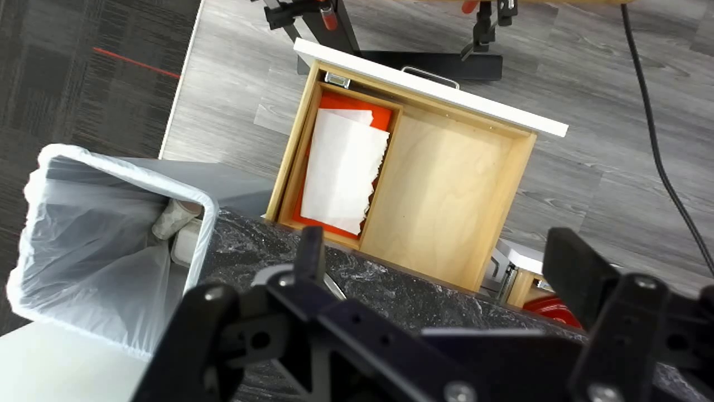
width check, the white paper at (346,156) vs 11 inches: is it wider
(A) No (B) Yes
A

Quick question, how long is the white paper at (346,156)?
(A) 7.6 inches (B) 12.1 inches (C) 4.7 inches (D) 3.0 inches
A

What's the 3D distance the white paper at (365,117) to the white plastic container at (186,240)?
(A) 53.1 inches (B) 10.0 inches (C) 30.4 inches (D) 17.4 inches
C

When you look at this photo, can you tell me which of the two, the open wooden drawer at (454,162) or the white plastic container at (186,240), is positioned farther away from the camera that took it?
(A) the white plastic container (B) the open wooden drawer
A

